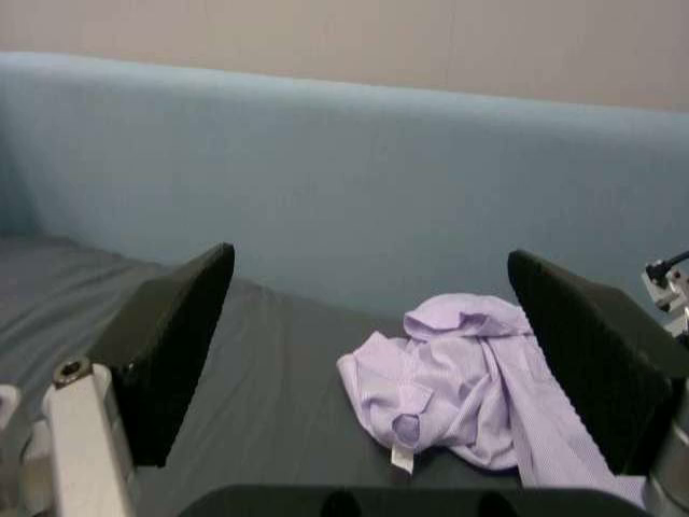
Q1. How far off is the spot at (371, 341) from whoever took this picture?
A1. Approximately 57.8 cm.

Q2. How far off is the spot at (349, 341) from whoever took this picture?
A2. Approximately 65.9 cm.

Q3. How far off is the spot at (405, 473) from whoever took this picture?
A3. Approximately 41.5 cm.

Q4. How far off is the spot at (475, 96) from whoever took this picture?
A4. Approximately 72.1 cm.

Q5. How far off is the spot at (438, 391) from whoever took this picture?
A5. Approximately 50.0 cm.

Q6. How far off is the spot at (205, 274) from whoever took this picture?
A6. Approximately 10.5 cm.

